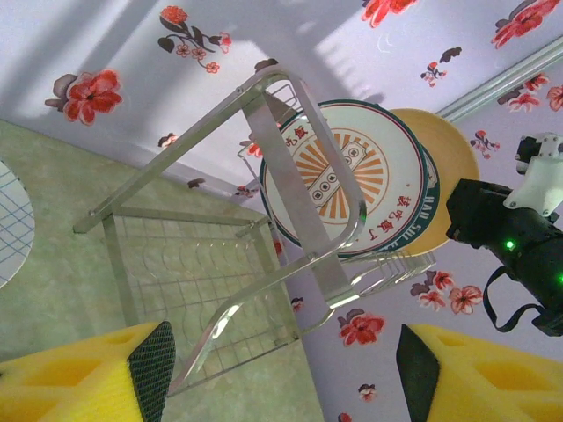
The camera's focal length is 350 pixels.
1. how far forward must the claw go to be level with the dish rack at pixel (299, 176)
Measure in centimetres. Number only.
25.0
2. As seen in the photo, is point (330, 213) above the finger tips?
yes
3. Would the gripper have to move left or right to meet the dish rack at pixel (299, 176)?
right
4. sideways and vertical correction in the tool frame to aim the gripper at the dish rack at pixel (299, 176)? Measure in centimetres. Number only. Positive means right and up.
[1.2, -6.6]
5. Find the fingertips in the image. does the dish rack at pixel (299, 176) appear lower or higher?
higher
